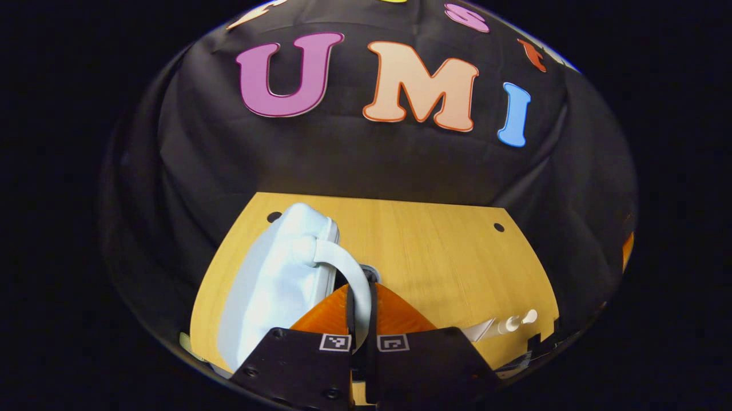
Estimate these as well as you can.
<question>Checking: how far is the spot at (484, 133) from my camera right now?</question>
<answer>17.8 in</answer>
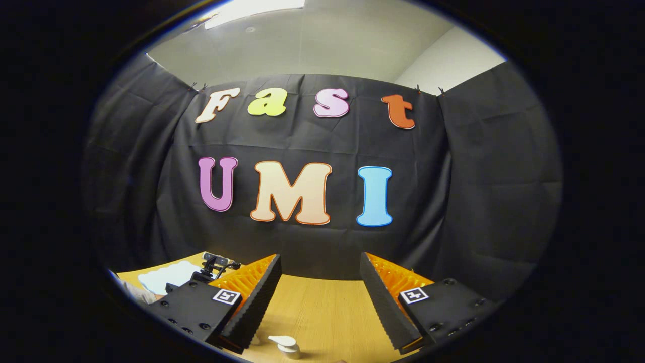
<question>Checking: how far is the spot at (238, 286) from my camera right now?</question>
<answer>3.1 in</answer>
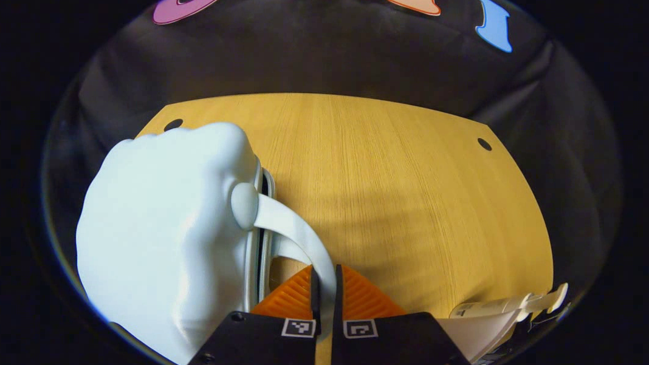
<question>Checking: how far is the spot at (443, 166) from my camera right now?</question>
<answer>13.0 in</answer>
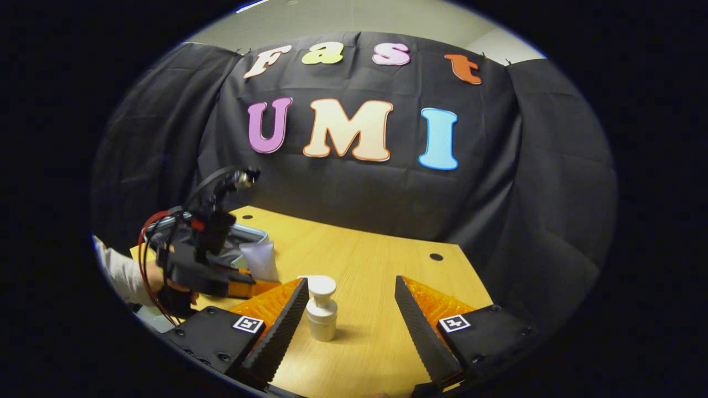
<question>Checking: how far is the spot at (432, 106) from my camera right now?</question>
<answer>23.8 in</answer>
